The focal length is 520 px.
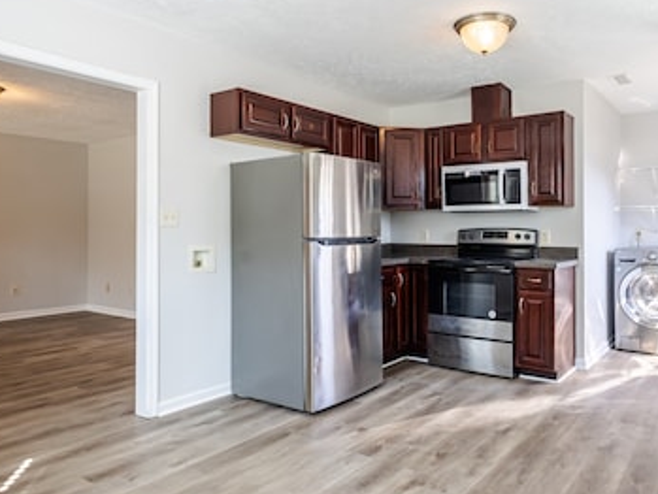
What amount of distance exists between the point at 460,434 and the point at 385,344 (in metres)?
1.47

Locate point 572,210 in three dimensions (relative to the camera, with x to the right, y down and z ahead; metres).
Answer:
(2.05, -0.31, 4.18)

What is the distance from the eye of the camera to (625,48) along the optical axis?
336 cm

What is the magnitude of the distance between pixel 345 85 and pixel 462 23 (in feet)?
5.46

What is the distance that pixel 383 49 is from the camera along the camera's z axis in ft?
11.8

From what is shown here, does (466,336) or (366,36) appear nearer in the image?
(366,36)

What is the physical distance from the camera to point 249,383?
3.70m

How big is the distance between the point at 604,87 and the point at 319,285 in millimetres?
3155

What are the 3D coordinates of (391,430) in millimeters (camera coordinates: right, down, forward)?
(375, 1056, 3056)

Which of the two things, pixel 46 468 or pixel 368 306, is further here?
pixel 368 306

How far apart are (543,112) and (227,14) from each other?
2750 millimetres

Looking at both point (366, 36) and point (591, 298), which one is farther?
point (591, 298)

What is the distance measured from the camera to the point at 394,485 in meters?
2.41

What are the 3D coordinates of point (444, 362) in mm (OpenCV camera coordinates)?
(978, 962, 4338)

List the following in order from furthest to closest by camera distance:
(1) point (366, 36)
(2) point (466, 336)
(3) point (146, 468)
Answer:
(2) point (466, 336) > (1) point (366, 36) > (3) point (146, 468)

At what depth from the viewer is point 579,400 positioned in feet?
11.2

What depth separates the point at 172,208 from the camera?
3.49m

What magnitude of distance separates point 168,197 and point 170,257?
0.38 meters

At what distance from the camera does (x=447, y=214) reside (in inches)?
195

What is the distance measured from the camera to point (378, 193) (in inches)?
149

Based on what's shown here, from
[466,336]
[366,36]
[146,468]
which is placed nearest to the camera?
[146,468]

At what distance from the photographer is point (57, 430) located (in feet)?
10.9

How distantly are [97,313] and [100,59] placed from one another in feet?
17.9
